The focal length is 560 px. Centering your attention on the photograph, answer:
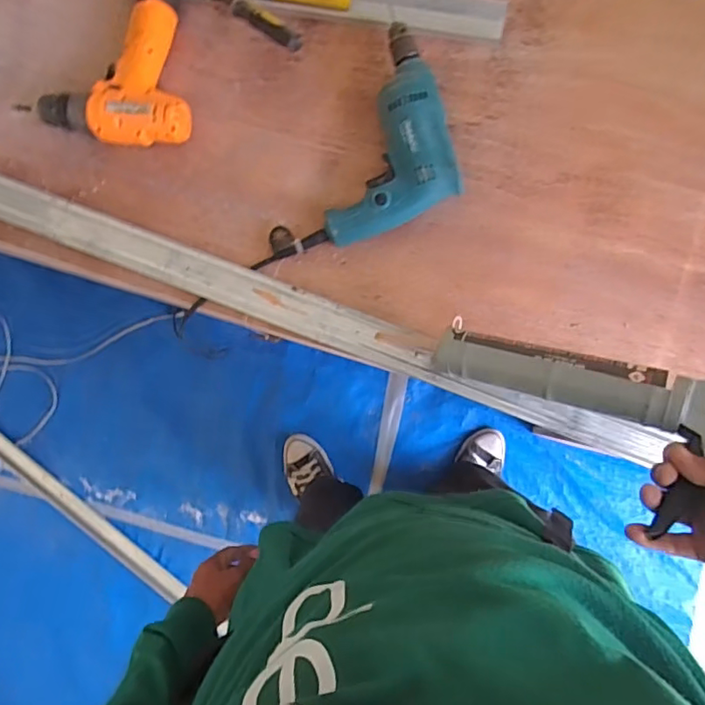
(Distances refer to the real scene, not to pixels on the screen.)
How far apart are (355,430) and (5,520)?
89.7 centimetres

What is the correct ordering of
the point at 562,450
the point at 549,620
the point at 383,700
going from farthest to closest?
the point at 562,450 > the point at 549,620 > the point at 383,700

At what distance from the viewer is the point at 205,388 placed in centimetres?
138.0

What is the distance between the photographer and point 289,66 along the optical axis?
70.0cm

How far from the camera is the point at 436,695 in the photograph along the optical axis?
0.243m

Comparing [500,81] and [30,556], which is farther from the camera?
[30,556]

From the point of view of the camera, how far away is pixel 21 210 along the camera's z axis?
2.239 feet

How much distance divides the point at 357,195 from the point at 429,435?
31.27 inches

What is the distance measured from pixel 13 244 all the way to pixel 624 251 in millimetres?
753

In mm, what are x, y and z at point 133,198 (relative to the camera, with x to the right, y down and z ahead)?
(-274, -192, 704)

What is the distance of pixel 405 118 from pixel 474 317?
9.51 inches

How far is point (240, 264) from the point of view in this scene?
68.4 cm

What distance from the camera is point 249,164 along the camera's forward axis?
2.314 feet

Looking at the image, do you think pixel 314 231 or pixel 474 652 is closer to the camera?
pixel 474 652

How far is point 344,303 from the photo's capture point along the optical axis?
68.9 centimetres

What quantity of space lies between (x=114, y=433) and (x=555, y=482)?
1083 millimetres

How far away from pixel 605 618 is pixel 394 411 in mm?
1042

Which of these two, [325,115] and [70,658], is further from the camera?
[70,658]

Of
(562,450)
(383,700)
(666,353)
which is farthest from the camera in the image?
(562,450)

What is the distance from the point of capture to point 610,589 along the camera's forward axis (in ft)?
1.106

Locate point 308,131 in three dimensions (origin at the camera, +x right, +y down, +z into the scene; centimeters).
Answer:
(-5.5, -27.5, 70.0)

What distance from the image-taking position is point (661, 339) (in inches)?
25.86

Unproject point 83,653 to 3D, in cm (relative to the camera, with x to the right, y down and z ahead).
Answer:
(-63.5, 71.2, 132.8)
